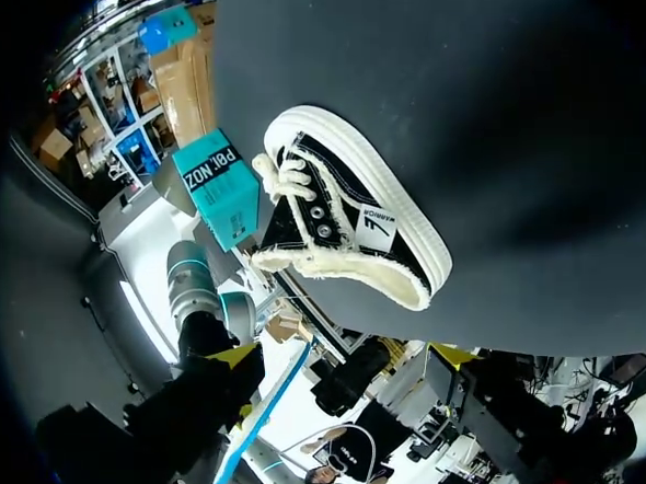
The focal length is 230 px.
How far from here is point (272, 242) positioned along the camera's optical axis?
0.635 ft

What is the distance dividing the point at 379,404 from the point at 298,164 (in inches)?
64.95

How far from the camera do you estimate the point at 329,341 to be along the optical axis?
1383mm

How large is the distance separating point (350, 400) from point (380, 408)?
56.4cm

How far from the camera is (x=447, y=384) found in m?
0.067

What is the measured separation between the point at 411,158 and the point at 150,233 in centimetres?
362.8

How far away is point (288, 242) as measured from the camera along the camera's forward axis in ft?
0.600

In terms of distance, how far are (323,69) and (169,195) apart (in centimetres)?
249.5

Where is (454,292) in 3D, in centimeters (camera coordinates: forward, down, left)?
(22.2, 5.5, -14.7)

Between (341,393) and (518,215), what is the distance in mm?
2114

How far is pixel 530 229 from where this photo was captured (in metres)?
0.116

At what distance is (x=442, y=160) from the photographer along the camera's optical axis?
0.152 m

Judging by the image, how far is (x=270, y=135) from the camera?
0.762ft

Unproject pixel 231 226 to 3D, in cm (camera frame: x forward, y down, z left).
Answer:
(60.2, -4.6, 25.4)

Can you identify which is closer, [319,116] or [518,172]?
[518,172]

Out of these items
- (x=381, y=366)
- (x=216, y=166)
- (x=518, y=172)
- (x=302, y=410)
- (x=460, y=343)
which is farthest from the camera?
(x=302, y=410)

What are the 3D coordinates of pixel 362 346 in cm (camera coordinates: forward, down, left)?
(185.0, 91.6, -34.3)

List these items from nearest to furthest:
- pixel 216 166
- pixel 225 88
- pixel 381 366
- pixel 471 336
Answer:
pixel 471 336 < pixel 225 88 < pixel 216 166 < pixel 381 366

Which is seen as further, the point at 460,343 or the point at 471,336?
the point at 460,343

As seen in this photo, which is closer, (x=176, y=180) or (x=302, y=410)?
(x=176, y=180)

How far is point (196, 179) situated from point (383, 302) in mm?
486

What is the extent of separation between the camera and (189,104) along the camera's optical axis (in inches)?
25.71

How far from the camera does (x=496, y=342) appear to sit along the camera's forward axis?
0.651 ft
